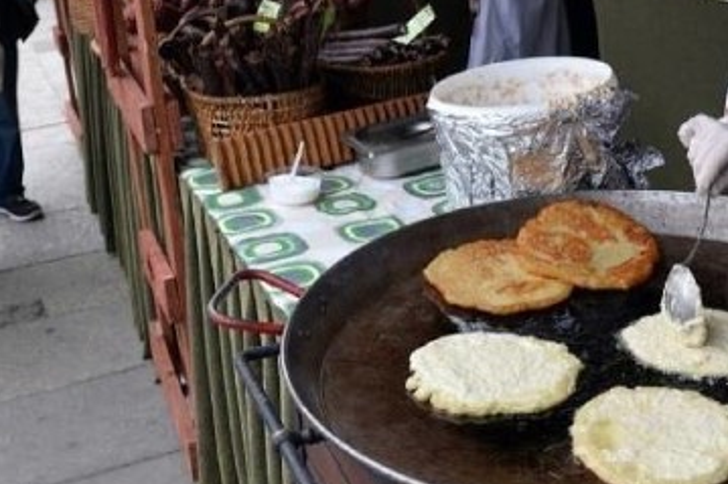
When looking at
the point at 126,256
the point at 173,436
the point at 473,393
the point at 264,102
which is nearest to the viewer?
the point at 473,393

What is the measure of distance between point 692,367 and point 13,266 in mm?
4740

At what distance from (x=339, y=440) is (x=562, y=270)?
63 cm

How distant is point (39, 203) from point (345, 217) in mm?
4354

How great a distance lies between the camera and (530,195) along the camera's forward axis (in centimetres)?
206

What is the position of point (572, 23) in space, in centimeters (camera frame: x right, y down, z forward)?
(145, -153, 727)

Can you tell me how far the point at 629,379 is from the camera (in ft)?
5.05

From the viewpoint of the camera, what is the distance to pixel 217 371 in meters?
2.91

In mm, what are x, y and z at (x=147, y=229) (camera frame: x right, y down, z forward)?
(-718, -48, 3776)

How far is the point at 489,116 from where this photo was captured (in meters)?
2.10

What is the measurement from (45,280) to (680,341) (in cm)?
443

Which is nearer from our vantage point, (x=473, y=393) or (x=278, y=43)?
(x=473, y=393)

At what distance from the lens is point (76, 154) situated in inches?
289

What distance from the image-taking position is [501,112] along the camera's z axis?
2097mm

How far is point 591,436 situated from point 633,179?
1043 mm

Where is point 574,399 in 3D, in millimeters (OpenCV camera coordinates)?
(296, 222, 1494)

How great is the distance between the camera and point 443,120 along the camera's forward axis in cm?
218

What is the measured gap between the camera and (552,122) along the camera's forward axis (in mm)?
2102

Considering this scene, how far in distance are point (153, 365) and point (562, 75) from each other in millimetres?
2657

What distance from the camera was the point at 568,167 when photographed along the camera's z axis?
2.15m

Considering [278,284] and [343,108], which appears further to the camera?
[343,108]

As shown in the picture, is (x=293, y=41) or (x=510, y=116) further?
(x=293, y=41)

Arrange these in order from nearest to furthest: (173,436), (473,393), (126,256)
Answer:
(473,393) < (173,436) < (126,256)
